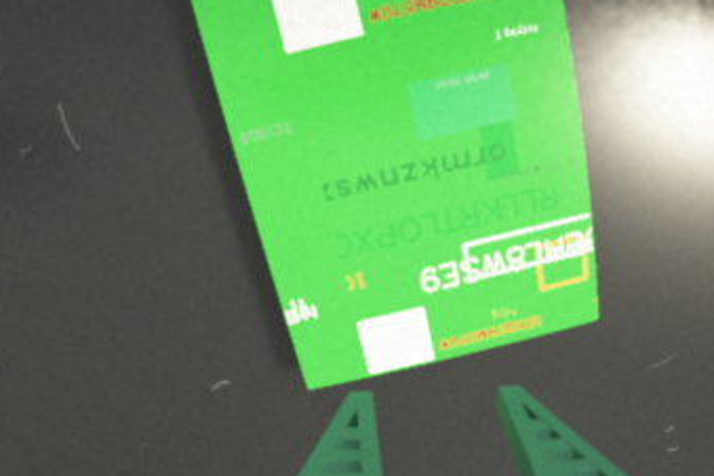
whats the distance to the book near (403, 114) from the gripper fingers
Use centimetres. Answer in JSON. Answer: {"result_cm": 12.3}
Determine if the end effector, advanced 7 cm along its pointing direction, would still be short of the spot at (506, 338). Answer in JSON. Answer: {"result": true}
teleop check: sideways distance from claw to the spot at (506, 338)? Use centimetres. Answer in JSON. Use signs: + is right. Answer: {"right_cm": 5.1}
